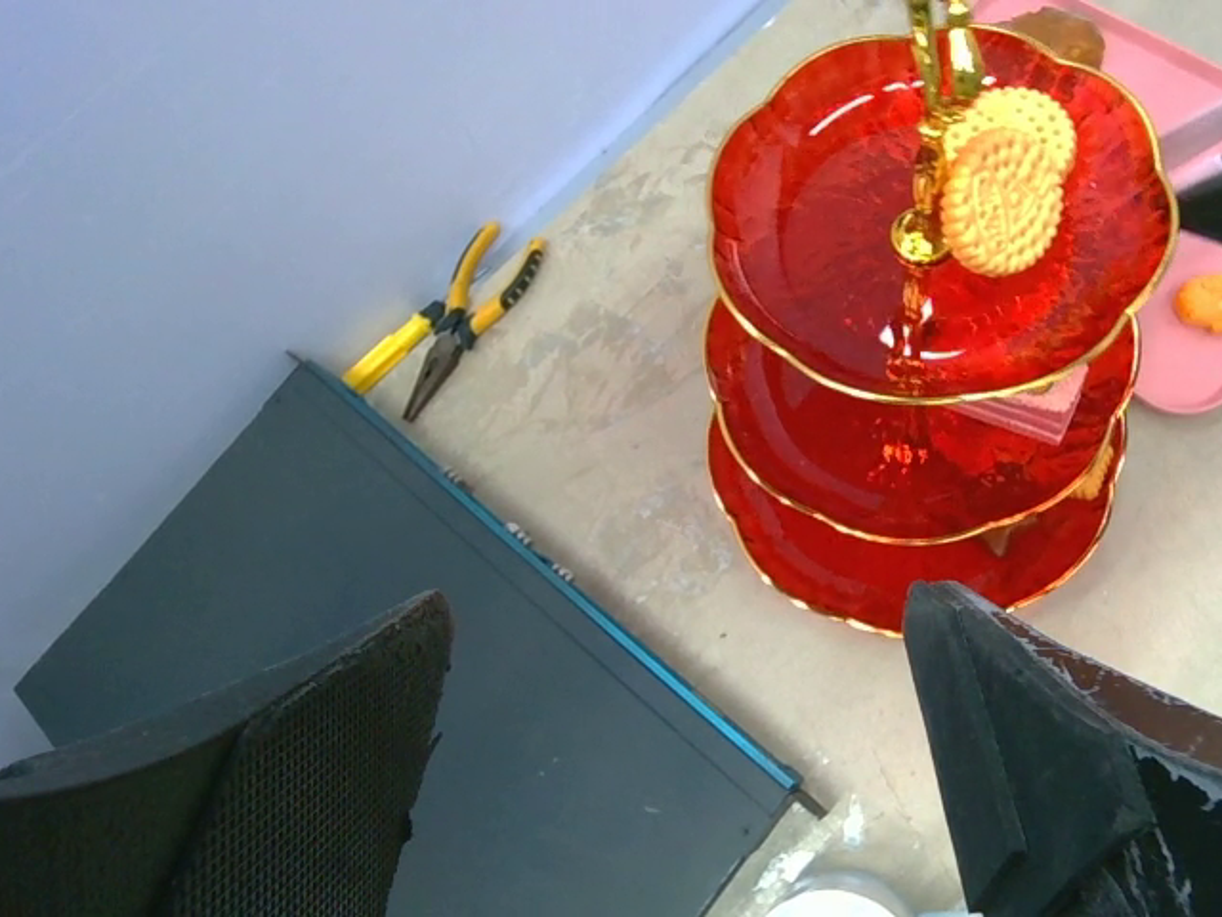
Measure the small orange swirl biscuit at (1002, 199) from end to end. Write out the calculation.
True span ≈ 4.7 cm
Edge pixels: (1002, 128), (1002, 276)
Apparent span = 276 - 128 = 148 px
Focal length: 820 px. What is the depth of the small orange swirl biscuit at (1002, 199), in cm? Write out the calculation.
Depth = focal length × true span / apparent span = 820 × 4.7 / 148 = 26.0 cm
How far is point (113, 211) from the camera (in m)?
0.453
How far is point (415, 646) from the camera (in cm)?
12.8
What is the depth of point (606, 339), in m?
0.580
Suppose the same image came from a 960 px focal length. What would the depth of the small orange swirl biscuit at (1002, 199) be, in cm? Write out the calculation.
Depth = focal length × true span / apparent span = 960 × 4.7 / 148 = 30.5 cm
